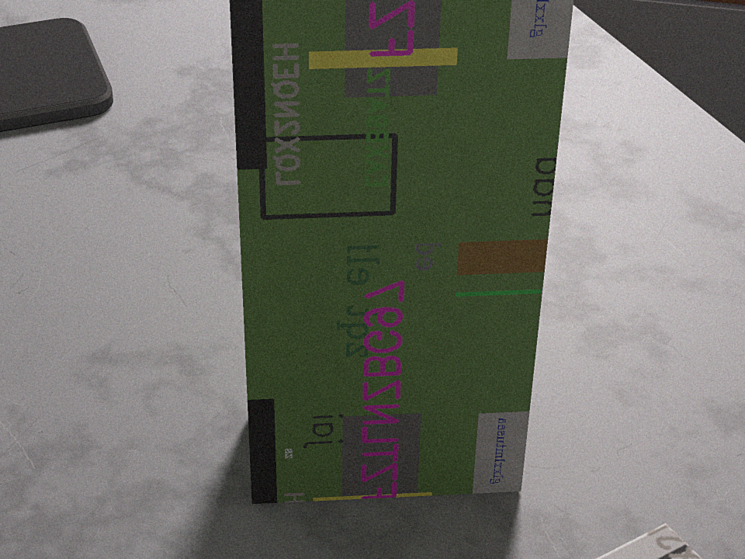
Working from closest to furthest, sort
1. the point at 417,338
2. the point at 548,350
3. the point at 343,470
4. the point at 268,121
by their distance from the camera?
1. the point at 268,121
2. the point at 417,338
3. the point at 343,470
4. the point at 548,350

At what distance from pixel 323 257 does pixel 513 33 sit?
81 mm

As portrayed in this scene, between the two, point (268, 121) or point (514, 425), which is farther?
point (514, 425)

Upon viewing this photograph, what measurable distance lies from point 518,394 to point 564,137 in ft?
0.680

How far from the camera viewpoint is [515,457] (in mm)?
477

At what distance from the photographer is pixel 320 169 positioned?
0.406 meters

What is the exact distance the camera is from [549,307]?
55.8 centimetres

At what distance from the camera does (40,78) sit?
656 millimetres

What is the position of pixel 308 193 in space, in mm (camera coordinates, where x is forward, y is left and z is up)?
(410, 17, 22)

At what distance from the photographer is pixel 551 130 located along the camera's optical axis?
1.324 ft

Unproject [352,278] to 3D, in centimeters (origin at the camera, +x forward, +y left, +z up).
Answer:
(42.9, 0.5, 0.0)

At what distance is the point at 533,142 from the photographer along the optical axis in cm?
40.6

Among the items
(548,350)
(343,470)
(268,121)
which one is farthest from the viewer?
(548,350)

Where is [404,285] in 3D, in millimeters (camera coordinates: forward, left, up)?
(432, -9, -2)

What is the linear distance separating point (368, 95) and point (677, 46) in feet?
4.040

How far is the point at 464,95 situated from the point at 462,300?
66 millimetres

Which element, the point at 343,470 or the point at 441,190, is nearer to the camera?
the point at 441,190

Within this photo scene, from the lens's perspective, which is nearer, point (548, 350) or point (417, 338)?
point (417, 338)

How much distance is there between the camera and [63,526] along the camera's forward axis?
0.473 meters

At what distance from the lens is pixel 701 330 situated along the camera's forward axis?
21.61 inches

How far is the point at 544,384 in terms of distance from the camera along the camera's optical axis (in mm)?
526

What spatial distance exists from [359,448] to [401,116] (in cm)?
11.6

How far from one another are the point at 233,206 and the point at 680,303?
0.171 meters
